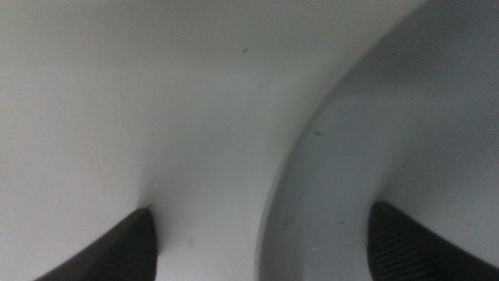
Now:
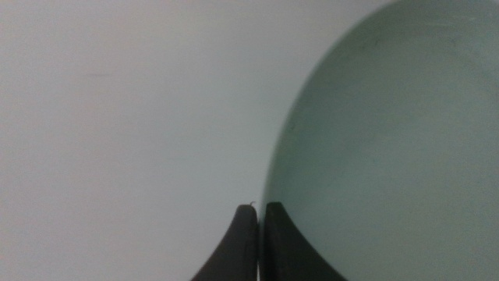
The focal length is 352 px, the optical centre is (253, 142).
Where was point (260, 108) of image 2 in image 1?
out of view
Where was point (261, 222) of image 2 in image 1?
on the gripper
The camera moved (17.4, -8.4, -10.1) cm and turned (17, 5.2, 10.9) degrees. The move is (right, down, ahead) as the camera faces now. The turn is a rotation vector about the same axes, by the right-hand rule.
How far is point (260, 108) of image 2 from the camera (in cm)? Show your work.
Match in image 1: out of view, so can't triangulate
Depth by eye ≈ 24.3 cm
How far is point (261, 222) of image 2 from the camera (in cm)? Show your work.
Match in image 1: it moves with the camera, so can't triangulate
Depth by eye ≈ 10.8 cm
